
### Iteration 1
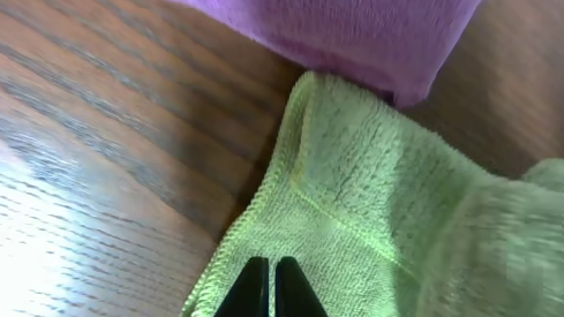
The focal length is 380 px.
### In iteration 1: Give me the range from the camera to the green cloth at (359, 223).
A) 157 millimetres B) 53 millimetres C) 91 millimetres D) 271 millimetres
A)


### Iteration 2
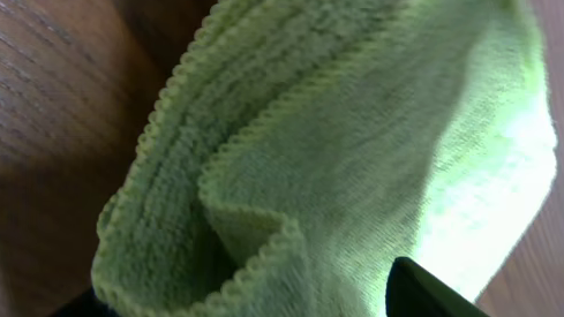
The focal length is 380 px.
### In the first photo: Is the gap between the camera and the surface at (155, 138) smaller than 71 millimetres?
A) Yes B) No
B)


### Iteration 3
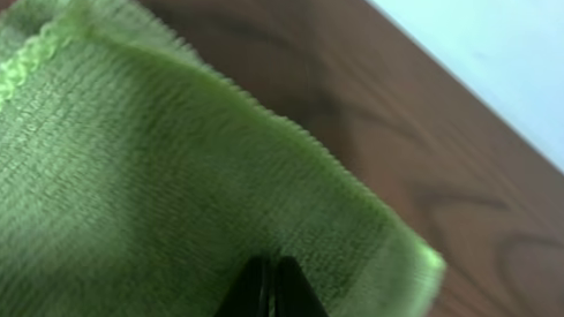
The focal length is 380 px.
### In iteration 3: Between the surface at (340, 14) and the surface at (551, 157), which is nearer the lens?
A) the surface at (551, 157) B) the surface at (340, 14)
B)

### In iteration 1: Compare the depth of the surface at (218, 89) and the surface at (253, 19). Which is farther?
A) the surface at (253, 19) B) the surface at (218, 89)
B)

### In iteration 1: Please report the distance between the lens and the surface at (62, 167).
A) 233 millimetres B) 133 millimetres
B)

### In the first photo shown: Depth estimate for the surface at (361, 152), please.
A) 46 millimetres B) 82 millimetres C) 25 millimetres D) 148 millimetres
D)

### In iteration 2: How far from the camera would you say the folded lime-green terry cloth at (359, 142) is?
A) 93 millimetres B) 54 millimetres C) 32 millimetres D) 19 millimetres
A)

